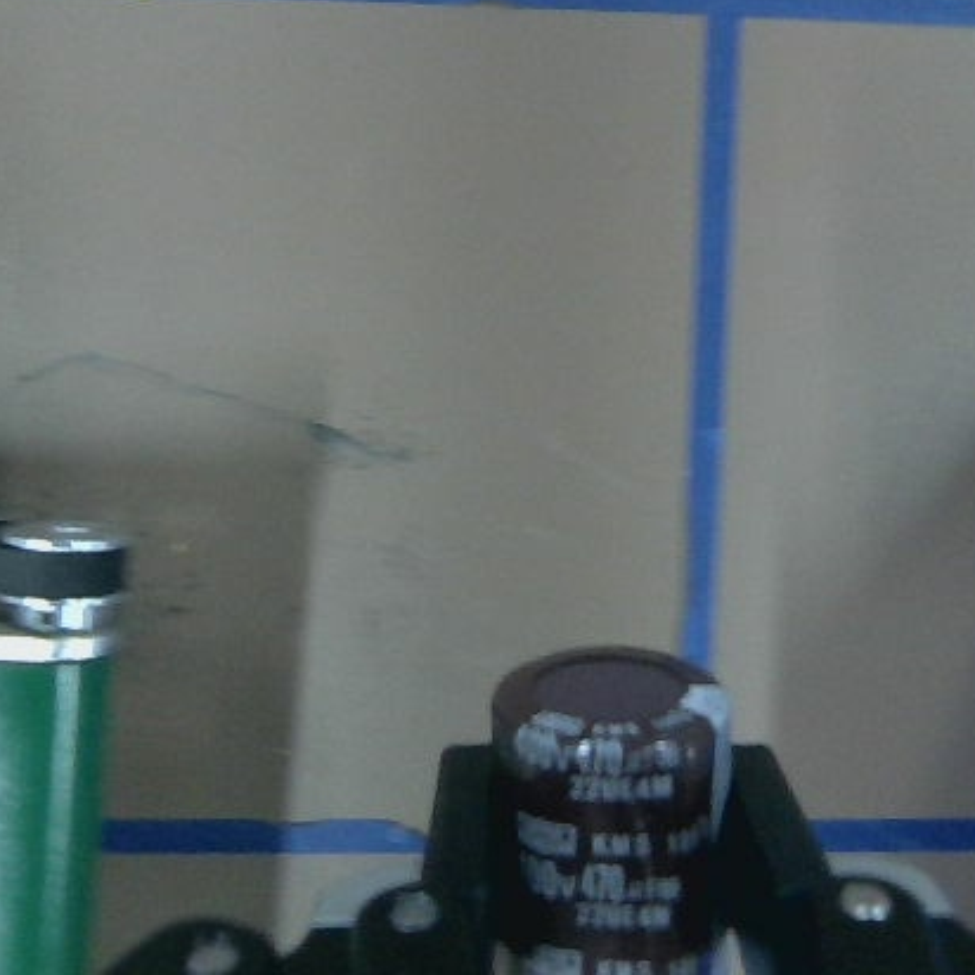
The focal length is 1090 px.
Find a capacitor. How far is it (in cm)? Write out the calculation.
Position in the image: (609, 737)
Edges: (495, 810), (720, 810)
Span in the image = 720 - 495 = 225 px
True span ≈ 2.7 cm
Distance = focal length * true span / span in the image = 1090 * 2.7 / 225 = 13.1 cm
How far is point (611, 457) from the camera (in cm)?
30.5
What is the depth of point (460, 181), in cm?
29.8
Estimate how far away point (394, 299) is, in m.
0.30
